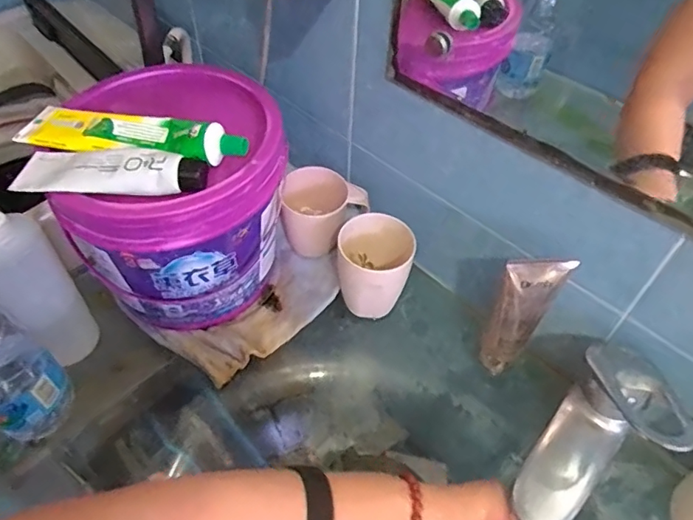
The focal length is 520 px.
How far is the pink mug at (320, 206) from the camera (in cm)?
60.2
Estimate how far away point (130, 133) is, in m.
0.452
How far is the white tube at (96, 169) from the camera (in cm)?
43.3
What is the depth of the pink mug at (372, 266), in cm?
54.9
